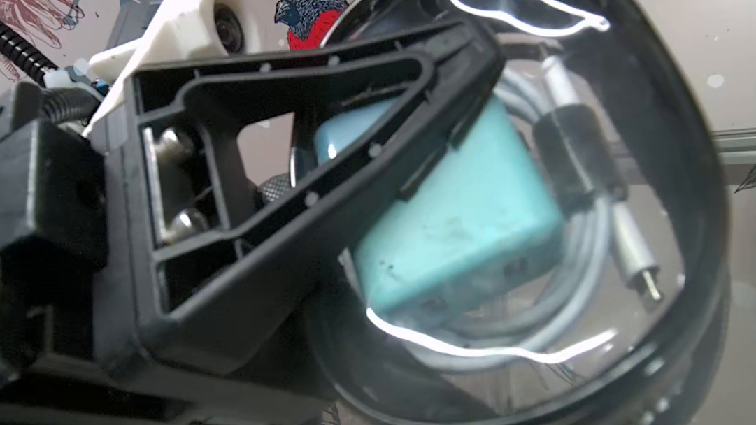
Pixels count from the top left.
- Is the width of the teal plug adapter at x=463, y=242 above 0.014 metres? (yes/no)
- Yes.
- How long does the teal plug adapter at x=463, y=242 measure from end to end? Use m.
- Roughly 0.039 metres.
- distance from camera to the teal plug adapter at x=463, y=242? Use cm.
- Its depth is about 8.7 centimetres.
